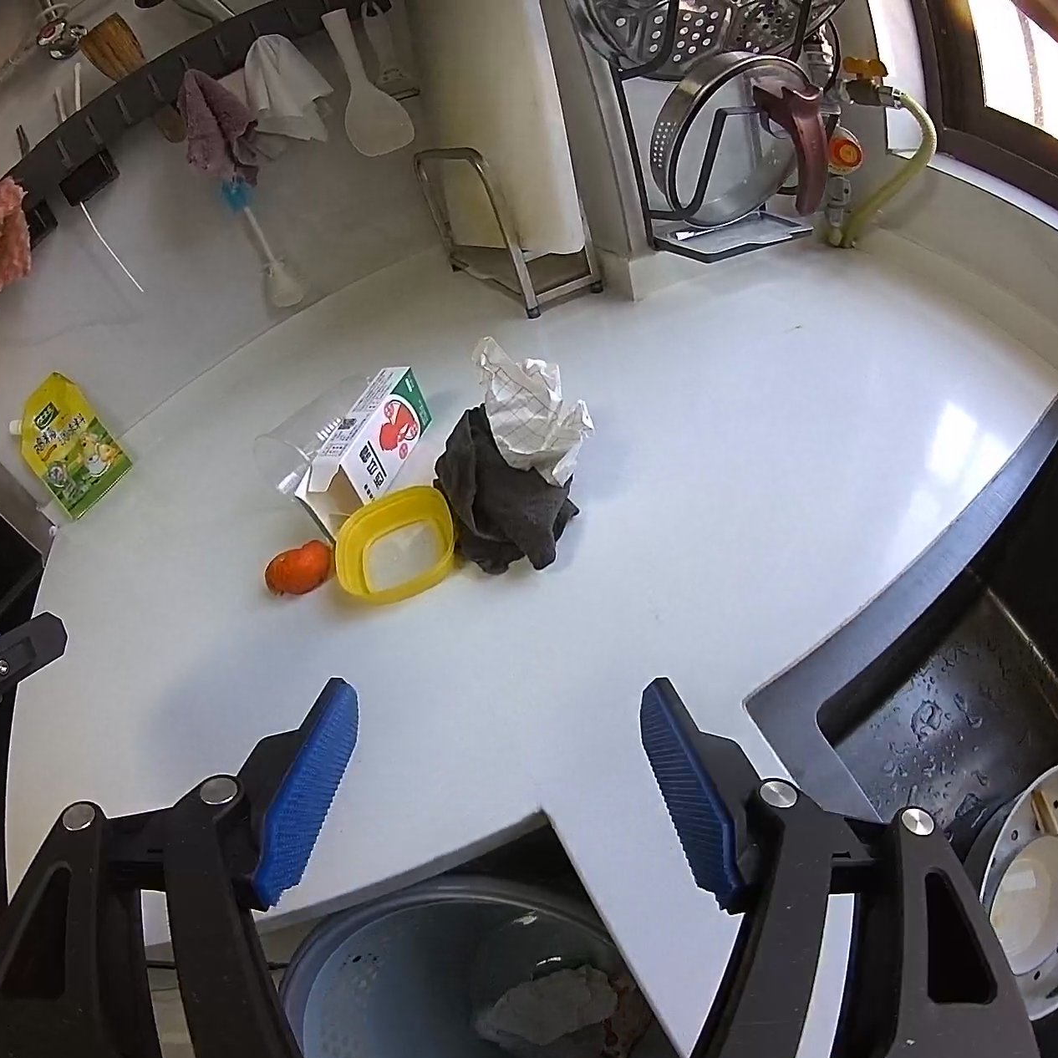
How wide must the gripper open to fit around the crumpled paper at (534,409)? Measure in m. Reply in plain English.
The width of the crumpled paper at (534,409) is 0.053 m.
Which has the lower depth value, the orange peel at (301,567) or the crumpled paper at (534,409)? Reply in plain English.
Of the orange peel at (301,567) and the crumpled paper at (534,409), nearest the camera position is the crumpled paper.
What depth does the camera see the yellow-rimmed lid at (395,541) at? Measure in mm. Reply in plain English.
Along the camera's viewing axis, the yellow-rimmed lid at (395,541) is 308 mm out.
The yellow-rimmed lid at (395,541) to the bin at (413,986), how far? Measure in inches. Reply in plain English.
The bin at (413,986) lies at a distance from the yellow-rimmed lid at (395,541) of about 14.6 in.
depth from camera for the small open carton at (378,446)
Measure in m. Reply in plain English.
The small open carton at (378,446) lies at roughly 0.320 m from the camera.
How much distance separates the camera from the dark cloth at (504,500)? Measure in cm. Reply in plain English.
In this image, the depth of the dark cloth at (504,500) is roughly 25.7 cm.
